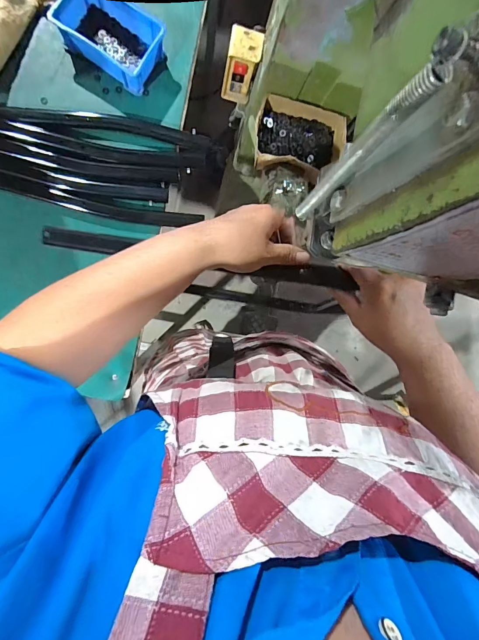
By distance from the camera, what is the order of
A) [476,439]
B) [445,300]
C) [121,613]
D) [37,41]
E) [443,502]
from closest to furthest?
1. [121,613]
2. [443,502]
3. [445,300]
4. [476,439]
5. [37,41]

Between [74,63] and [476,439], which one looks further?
[74,63]

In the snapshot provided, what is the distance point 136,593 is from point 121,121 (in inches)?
25.07

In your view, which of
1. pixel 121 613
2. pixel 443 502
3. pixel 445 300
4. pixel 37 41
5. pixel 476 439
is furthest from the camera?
pixel 37 41

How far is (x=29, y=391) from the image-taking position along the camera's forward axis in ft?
0.776

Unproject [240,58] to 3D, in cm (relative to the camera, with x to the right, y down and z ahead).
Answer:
(0.1, -39.8, 51.8)

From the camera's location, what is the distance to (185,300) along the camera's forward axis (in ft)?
4.495

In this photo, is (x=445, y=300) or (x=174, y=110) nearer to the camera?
(x=445, y=300)

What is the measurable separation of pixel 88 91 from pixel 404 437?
0.666 metres

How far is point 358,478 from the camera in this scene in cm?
19.6

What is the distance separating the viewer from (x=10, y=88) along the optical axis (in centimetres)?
54.3

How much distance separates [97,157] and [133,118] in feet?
0.302

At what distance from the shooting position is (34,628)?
133 millimetres

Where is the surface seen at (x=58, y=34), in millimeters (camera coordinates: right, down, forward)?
(-286, -451, 539)

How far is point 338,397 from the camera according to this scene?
0.871ft

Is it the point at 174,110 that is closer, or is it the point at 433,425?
the point at 433,425

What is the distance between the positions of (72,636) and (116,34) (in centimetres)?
74.2

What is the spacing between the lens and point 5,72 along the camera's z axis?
54.0 cm

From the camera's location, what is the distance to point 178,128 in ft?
1.907

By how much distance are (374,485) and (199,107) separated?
1.346 meters

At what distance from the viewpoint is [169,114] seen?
579mm

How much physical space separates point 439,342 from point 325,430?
0.614 feet

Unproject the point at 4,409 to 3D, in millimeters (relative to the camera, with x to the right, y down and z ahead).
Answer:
(-149, 57, 217)
